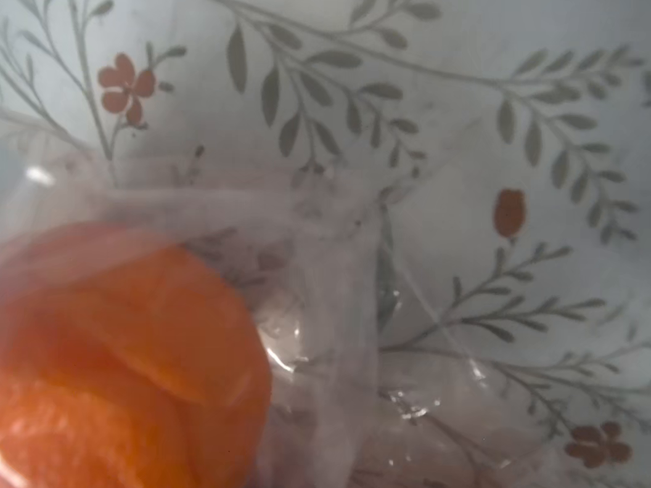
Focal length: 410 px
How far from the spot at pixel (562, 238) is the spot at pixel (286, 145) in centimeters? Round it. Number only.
6

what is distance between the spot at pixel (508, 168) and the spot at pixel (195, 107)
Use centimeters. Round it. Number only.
7

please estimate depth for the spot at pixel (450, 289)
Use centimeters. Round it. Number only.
10

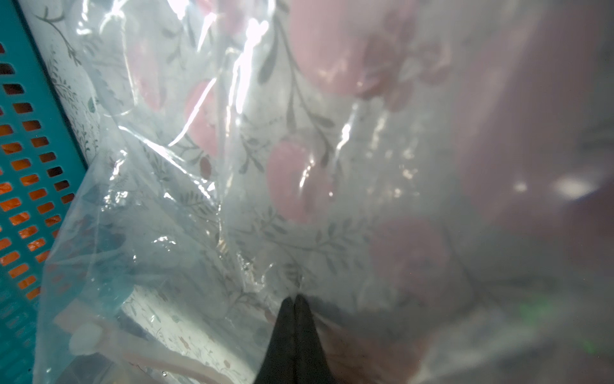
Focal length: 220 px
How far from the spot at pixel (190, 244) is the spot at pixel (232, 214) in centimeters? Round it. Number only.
5

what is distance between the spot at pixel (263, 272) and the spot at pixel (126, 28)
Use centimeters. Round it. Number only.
11

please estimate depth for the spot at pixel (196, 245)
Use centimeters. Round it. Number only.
12

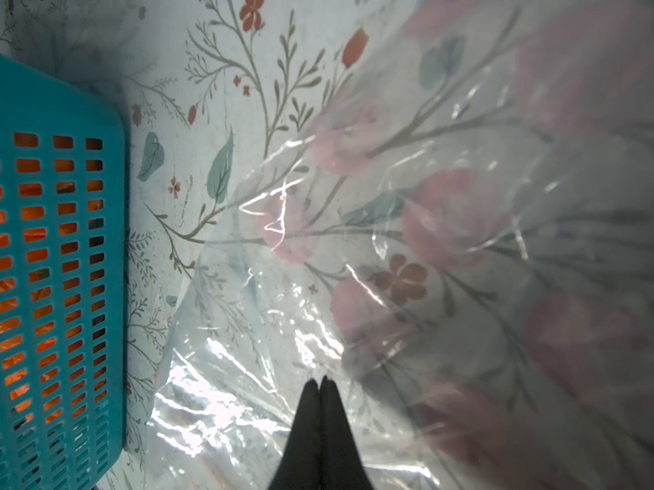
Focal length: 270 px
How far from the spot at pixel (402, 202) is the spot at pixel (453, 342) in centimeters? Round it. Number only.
4

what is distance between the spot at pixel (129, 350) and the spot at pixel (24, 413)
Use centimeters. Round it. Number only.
6

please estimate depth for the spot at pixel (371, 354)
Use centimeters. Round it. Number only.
10

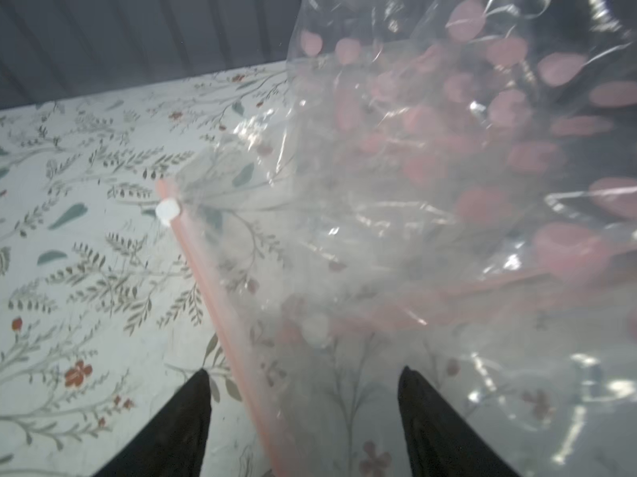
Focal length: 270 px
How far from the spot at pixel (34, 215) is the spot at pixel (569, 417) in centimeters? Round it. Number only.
39

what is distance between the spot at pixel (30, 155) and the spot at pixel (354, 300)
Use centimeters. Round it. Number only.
36

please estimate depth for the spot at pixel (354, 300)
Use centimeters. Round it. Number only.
17

